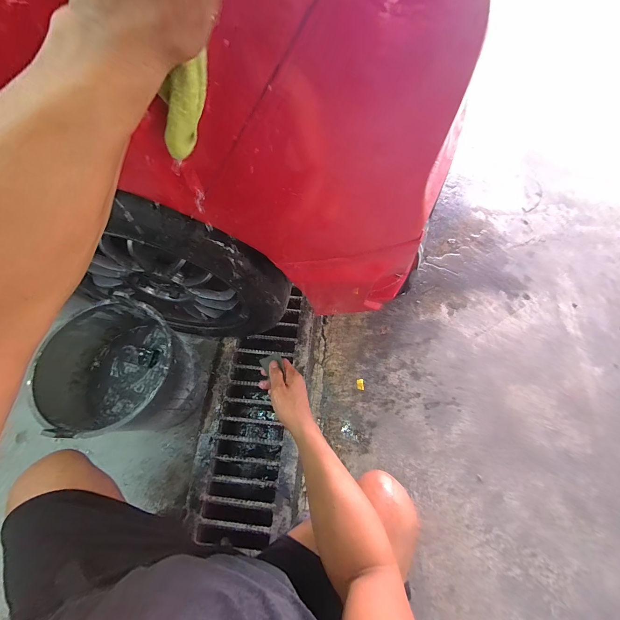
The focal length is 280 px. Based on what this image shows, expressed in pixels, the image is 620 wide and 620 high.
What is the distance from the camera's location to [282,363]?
523 mm

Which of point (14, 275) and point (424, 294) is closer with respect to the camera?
point (14, 275)

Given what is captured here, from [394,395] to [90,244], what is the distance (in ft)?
2.577

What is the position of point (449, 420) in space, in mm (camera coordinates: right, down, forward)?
(384, 305, 779)

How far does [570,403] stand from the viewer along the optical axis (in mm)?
787

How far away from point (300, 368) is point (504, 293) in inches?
27.64

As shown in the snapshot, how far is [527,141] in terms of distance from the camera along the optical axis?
115.4 centimetres

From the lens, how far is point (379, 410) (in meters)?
0.805

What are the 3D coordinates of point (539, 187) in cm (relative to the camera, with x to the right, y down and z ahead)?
(87.2, -46.4, 107.5)

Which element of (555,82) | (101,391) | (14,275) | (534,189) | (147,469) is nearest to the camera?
(14,275)

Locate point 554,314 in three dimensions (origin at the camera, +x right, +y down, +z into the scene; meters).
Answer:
(0.769, 0.014, 0.889)

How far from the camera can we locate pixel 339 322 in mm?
939

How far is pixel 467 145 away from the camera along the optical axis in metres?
1.161

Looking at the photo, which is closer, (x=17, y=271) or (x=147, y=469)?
(x=17, y=271)

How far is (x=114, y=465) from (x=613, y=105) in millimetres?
2366

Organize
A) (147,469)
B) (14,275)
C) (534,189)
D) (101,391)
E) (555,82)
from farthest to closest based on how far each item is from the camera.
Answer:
(555,82) → (534,189) → (147,469) → (101,391) → (14,275)

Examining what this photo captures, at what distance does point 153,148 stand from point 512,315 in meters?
1.006

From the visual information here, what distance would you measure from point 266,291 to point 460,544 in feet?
2.468

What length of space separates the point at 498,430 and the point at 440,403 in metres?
0.160

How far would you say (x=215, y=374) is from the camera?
88.4cm

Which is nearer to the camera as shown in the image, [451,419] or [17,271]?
[17,271]

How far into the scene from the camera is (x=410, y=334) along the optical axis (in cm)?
88.4

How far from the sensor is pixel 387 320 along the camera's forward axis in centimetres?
91.3
